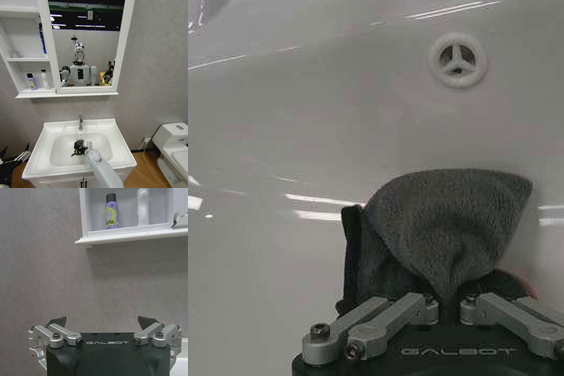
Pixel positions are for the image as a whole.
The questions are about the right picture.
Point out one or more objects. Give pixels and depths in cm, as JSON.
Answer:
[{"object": "dark grey towel", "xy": [450, 234], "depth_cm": 17.2}]

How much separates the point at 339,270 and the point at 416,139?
0.09m

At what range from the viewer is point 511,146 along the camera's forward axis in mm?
211

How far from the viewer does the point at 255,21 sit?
26.4 centimetres

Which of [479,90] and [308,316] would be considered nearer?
[479,90]

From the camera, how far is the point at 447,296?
160 mm

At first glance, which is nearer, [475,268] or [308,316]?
[475,268]

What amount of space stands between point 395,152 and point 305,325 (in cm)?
11.3

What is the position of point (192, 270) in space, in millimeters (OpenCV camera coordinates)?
(-130, 59, 309)

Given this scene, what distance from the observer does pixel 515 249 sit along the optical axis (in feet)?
0.72

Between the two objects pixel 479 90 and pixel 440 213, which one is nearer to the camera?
pixel 440 213

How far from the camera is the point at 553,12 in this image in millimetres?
170

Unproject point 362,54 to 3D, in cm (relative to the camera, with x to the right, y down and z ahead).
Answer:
(-0.7, -6.9, 21.4)

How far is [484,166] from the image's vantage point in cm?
22.3

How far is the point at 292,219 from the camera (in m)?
0.27

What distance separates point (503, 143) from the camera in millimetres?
212

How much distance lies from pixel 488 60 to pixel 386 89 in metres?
0.06
